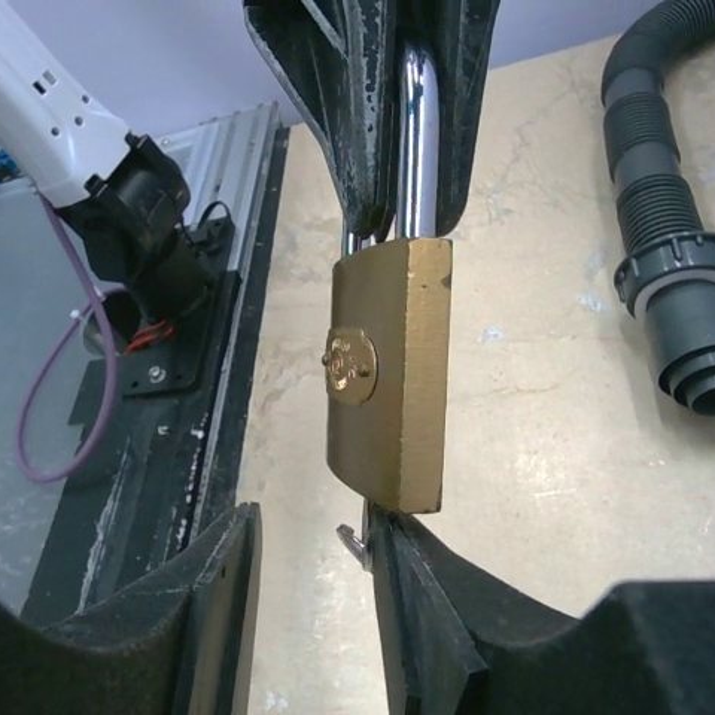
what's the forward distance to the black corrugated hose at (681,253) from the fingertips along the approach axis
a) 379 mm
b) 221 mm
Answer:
b
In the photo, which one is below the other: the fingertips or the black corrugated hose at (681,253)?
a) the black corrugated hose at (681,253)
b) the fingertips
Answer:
b
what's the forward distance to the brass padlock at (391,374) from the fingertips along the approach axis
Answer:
7 mm.
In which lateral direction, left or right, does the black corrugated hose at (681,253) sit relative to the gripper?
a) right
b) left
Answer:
a
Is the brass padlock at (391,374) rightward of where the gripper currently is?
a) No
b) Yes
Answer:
b
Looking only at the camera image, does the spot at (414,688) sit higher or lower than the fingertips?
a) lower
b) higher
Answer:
a
